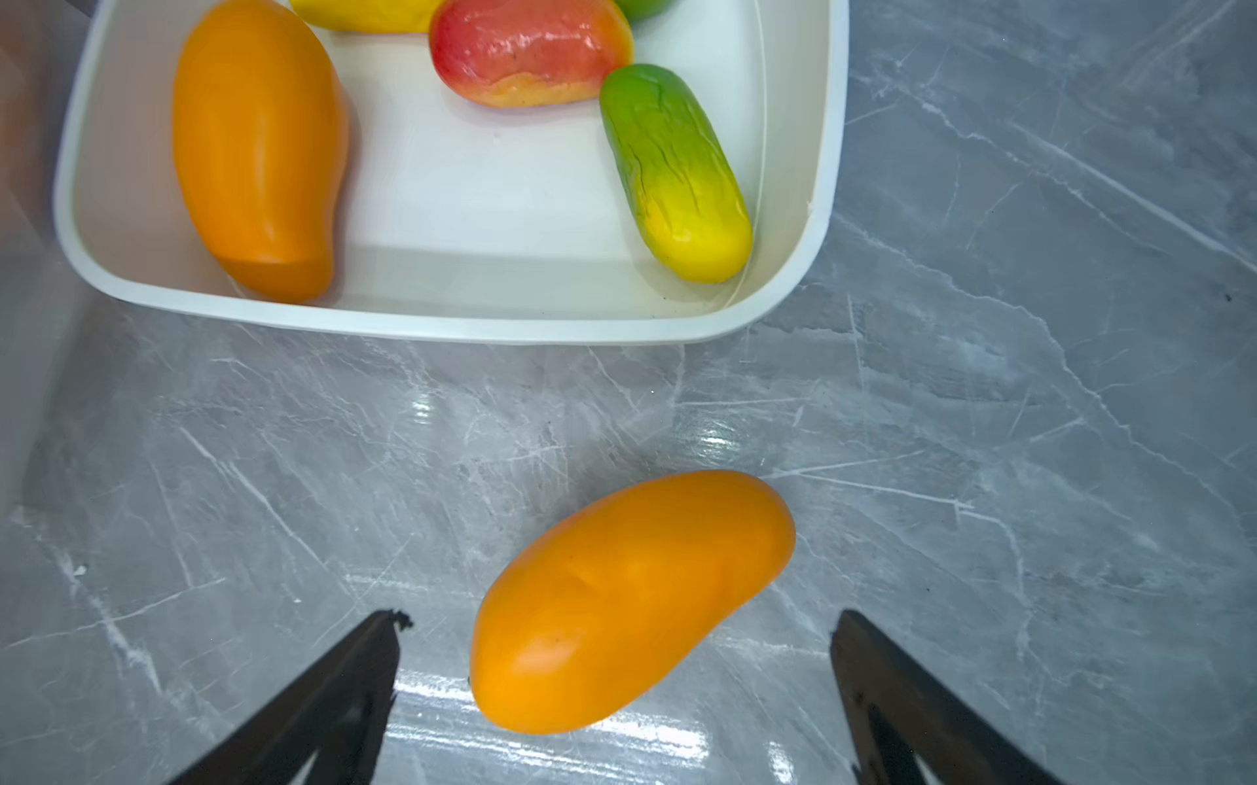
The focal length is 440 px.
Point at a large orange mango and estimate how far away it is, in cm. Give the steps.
Location: (613, 595)
Endpoints: (478, 703), (762, 482)
Span in the image = √((762 − 478)² + (703 − 482)²) = 360 px
Physical span ≈ 14.8 cm
Distance = focal length × physical span ÷ span in the image = 440 × 14.8 ÷ 360 = 18.1 cm
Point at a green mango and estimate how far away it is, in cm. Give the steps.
Location: (683, 191)
Endpoints: (635, 64), (716, 282)
Span in the image = √((716 − 635)² + (282 − 64)²) = 233 px
Physical span ≈ 11.7 cm
Distance = focal length × physical span ÷ span in the image = 440 × 11.7 ÷ 233 = 22.1 cm
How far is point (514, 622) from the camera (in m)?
0.172
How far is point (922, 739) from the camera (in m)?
0.071
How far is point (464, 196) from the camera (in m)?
0.271
